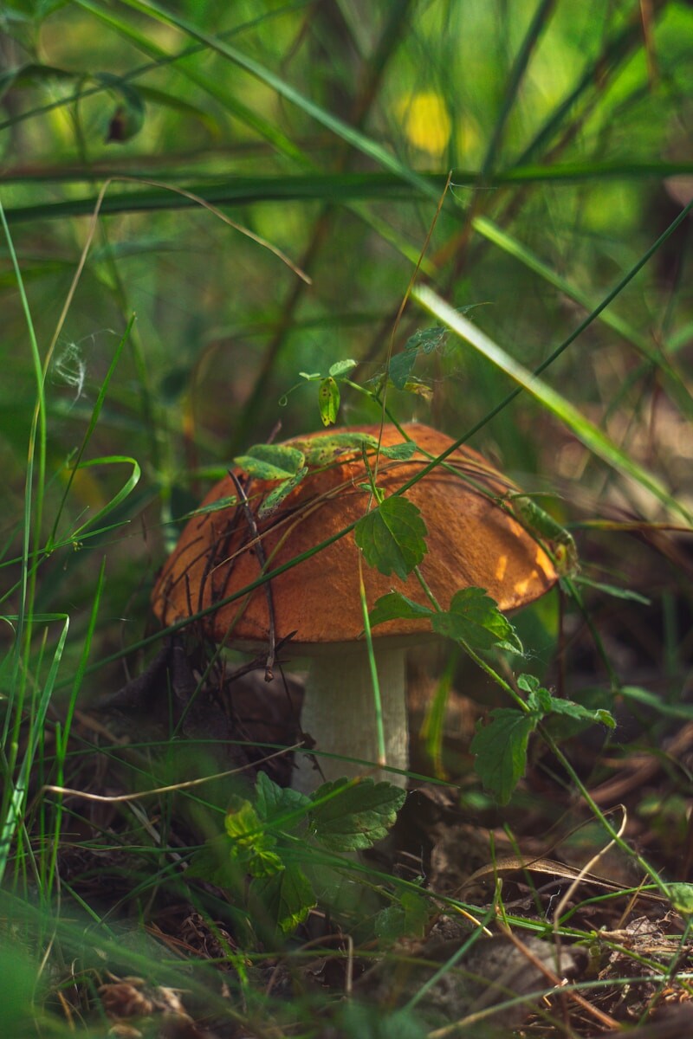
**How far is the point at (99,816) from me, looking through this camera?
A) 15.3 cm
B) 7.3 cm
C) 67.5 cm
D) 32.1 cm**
D) 32.1 cm

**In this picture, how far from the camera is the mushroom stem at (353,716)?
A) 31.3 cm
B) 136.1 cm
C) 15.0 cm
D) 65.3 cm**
A) 31.3 cm

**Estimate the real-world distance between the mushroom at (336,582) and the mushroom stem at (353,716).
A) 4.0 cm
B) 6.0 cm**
B) 6.0 cm

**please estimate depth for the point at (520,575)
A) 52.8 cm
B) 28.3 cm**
B) 28.3 cm

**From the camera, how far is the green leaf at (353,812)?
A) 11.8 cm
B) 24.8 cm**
B) 24.8 cm

